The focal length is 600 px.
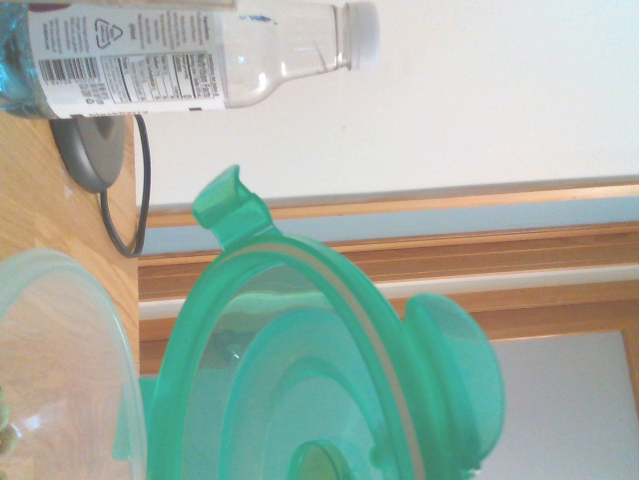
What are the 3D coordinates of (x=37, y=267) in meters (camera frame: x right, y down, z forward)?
(-0.160, 0.019, 0.345)

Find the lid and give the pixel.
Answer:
(300, 381)

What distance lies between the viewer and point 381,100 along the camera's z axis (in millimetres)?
685

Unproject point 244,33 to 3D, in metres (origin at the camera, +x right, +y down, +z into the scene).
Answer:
(-0.037, -0.096, 0.291)

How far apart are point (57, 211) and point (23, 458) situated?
0.498ft

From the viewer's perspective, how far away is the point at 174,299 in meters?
1.826

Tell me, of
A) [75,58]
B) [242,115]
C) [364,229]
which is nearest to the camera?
[75,58]

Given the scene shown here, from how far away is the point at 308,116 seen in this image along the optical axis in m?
0.703

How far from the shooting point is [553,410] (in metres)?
1.815

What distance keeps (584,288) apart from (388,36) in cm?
149.3

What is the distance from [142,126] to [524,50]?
395 mm

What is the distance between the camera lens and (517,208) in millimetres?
1452

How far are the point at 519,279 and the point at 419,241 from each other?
36.5 centimetres

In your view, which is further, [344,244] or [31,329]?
[344,244]

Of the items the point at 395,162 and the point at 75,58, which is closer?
the point at 75,58

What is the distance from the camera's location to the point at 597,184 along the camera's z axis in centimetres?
97.9

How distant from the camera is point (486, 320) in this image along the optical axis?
1.812 meters

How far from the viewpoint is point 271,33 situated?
29.7cm
